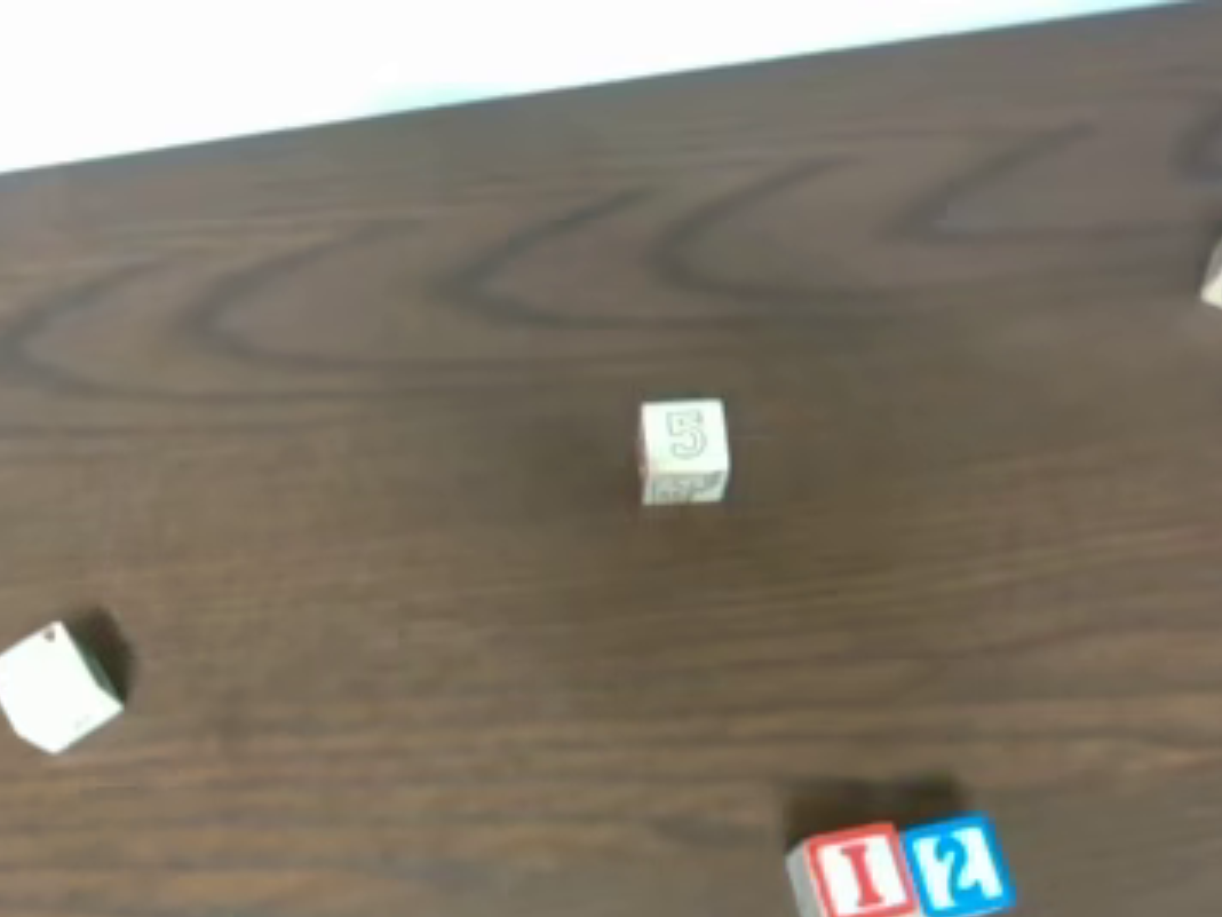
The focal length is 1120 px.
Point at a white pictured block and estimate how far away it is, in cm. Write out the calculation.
Position in the image: (53, 692)
Opposite edges: (19, 642), (82, 736)
Span in pixels = sqrt((82 - 19)^2 + (736 - 642)^2) = 113 px
Real span: about 3.9 cm
Distance from the camera = focal length * real span / span in pixels = 1120 * 3.9 / 113 = 38.7 cm
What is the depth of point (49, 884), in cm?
38.9
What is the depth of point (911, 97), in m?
0.50
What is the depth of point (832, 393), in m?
0.45
